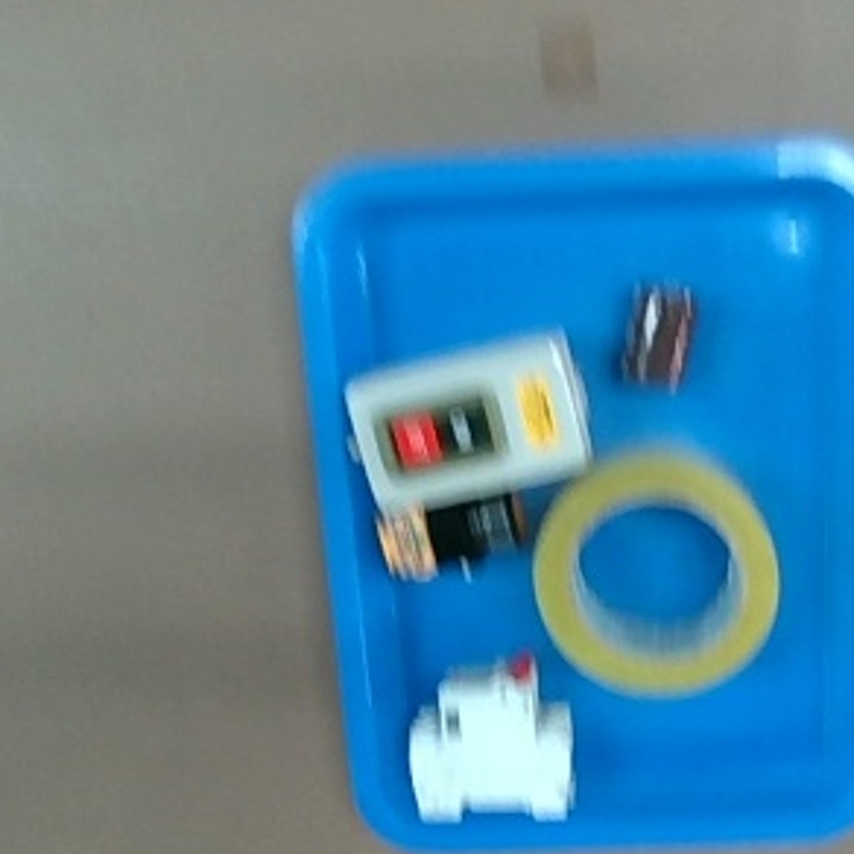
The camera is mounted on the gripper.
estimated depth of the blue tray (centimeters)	52.7
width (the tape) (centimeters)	11.1
